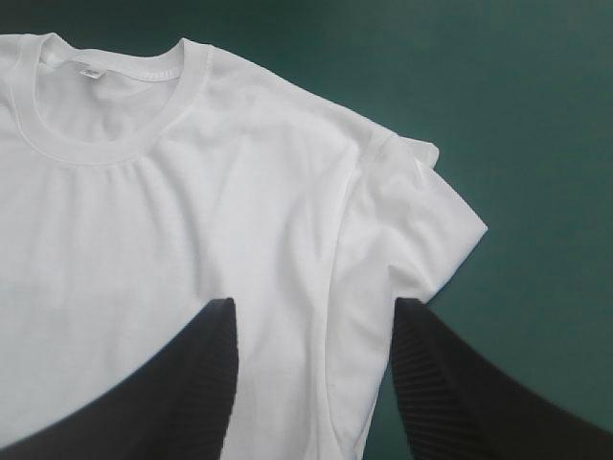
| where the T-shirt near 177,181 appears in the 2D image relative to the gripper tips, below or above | above |
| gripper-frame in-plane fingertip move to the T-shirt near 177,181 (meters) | left by 0.099 / down by 0.036 |
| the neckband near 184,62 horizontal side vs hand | left |
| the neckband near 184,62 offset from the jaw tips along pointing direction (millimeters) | 318 |
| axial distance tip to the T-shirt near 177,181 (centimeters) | 24.1 |
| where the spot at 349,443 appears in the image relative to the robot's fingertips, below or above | below |
